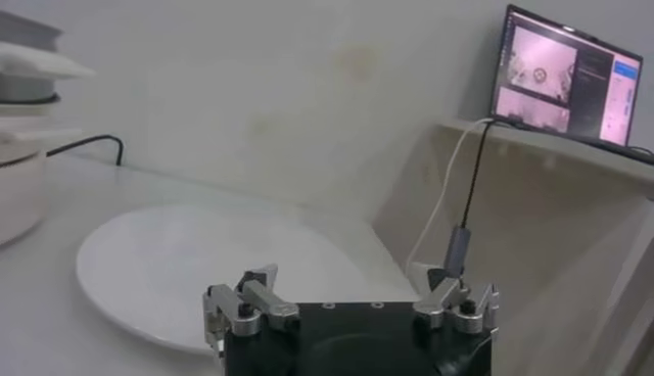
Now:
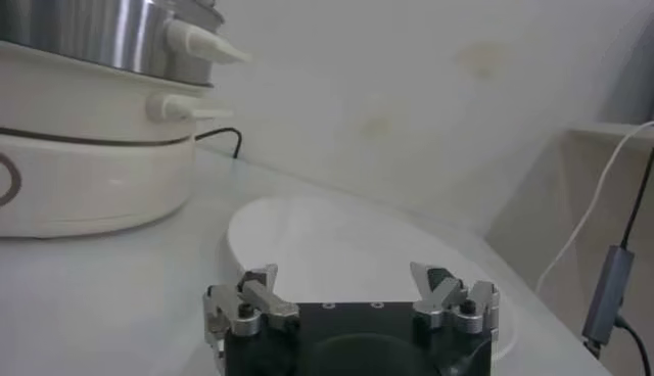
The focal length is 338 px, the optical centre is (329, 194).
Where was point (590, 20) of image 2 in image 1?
[443, 29]
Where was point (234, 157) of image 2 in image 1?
[117, 164]
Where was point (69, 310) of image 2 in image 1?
out of view
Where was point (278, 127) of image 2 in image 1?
[162, 131]
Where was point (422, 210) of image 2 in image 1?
[315, 204]
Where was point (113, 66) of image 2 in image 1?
out of view
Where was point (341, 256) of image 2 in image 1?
[215, 261]
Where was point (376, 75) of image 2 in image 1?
[258, 77]
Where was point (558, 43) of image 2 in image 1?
[420, 48]
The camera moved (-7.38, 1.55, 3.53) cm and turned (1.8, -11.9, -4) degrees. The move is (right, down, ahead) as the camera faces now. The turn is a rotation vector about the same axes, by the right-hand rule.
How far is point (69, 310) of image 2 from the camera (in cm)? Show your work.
In image 1: out of view, so can't triangulate
Depth by eye ~ 22.1 cm
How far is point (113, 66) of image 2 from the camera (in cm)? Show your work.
In image 1: out of view, so can't triangulate
Depth by eye ~ 25.2 cm
